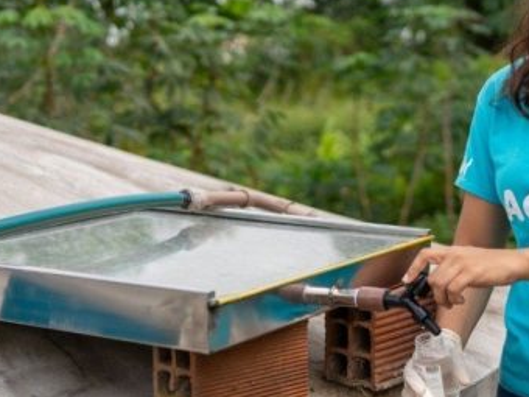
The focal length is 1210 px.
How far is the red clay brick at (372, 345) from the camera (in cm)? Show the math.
Edges: (324, 330), (422, 331)
True span ≈ 16.3 cm
Apparent span = sqrt((422 - 324)^2 + (331 - 330)^2) = 98 px
Depth = focal length * true span / apparent span = 1210 * 16.3 / 98 = 201.3 cm
